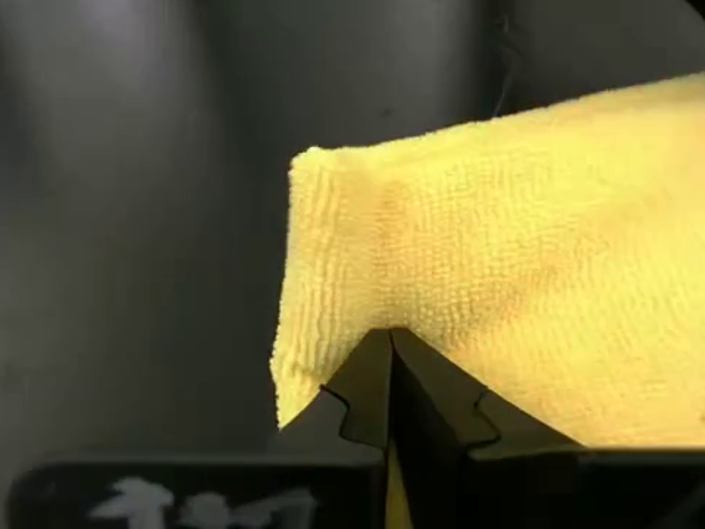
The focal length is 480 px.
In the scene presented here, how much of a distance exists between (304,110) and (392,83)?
3.2 cm

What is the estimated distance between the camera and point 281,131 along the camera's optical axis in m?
0.16

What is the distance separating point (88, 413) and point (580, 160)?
0.457 ft

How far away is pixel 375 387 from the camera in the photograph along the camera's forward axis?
0.07m

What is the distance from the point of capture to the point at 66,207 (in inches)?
6.19

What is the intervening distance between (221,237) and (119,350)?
0.04m

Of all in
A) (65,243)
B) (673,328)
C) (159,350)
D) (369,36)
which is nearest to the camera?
(673,328)

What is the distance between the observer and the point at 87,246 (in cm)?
14.8

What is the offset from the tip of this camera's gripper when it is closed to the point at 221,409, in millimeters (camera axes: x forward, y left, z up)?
(7, 40, -16)

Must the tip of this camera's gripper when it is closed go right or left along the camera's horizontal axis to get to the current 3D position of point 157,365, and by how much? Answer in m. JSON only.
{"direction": "left", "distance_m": 0.059}

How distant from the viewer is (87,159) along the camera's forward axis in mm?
168

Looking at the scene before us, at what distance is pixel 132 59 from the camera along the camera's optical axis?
0.20 metres

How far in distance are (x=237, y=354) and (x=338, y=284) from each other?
0.125 ft

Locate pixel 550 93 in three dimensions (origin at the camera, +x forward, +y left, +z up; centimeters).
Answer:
(15.3, -6.3, 5.4)

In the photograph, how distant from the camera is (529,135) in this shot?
0.398 feet

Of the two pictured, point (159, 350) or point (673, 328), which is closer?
point (673, 328)

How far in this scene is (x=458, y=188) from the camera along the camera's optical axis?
0.12 m

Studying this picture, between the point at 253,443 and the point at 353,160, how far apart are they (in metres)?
0.07

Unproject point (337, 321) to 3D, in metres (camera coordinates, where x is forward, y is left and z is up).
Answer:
(0.102, 0.003, -0.012)

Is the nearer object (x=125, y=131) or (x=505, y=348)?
(x=505, y=348)

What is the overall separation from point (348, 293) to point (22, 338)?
0.10 m

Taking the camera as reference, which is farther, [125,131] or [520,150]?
[125,131]

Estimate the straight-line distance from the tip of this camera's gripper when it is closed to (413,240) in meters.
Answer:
0.03

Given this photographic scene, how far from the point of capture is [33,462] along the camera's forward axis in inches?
4.55

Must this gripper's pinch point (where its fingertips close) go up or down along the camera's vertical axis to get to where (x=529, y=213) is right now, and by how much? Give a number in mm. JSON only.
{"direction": "up", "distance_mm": 31}

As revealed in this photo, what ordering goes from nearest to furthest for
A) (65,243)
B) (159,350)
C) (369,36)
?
(159,350)
(65,243)
(369,36)

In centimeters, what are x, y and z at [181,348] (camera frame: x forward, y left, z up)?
(12.6, 4.5, -2.2)
